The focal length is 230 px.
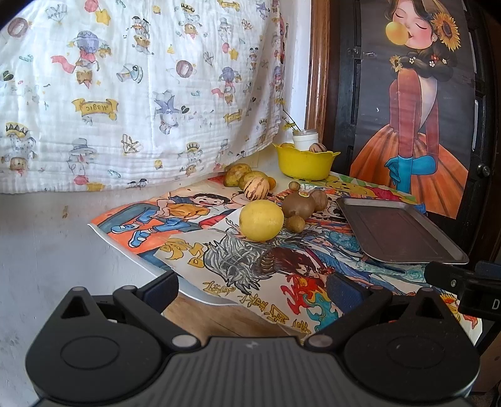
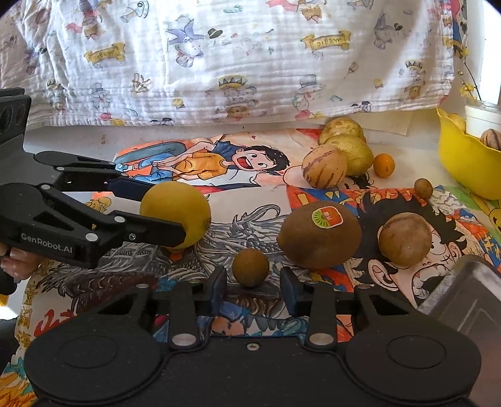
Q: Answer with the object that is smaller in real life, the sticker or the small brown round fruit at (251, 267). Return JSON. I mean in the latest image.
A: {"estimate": "sticker"}
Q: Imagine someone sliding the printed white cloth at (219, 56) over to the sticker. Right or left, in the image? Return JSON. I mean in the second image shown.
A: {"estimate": "right"}
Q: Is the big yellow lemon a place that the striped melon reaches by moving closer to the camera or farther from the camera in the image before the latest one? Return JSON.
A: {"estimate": "closer"}
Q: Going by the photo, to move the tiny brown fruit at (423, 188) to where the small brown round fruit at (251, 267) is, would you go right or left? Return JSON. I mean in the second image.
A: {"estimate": "left"}
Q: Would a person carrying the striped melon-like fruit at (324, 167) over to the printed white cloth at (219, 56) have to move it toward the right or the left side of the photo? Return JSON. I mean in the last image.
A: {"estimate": "left"}
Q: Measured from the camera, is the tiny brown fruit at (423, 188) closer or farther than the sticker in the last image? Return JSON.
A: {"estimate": "farther"}
